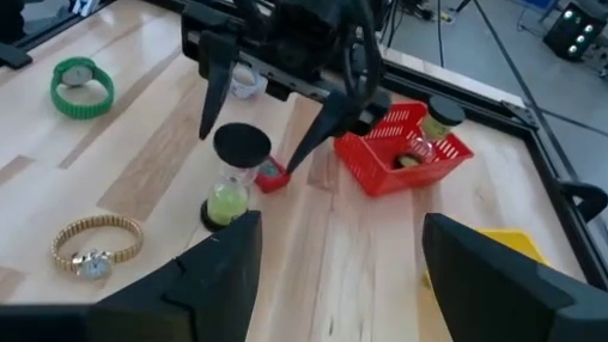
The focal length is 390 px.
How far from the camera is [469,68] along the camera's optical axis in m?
3.37

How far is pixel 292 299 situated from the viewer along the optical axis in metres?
0.34

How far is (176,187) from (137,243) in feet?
0.26

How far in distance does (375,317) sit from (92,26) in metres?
0.52

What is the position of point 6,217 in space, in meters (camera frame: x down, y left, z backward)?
(0.037, 0.239, -0.312)

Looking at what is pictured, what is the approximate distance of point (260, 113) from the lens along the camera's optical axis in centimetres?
51.0

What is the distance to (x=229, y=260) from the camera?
0.08m

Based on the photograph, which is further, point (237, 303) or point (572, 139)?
point (572, 139)

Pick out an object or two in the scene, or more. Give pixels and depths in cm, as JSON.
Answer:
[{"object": "hourglass", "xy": [233, 175], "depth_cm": 33.2}]

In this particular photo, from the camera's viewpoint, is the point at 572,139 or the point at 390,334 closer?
the point at 390,334

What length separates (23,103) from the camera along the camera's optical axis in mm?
401

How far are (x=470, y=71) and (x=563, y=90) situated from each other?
109.0 centimetres

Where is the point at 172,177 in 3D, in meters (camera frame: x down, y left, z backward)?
(0.006, 0.132, -0.392)

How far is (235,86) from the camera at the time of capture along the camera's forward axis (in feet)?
1.72

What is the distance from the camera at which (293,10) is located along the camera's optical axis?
277mm

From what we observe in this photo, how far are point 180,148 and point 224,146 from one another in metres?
0.14

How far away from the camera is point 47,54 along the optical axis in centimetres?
46.7

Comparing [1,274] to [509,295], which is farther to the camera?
[1,274]
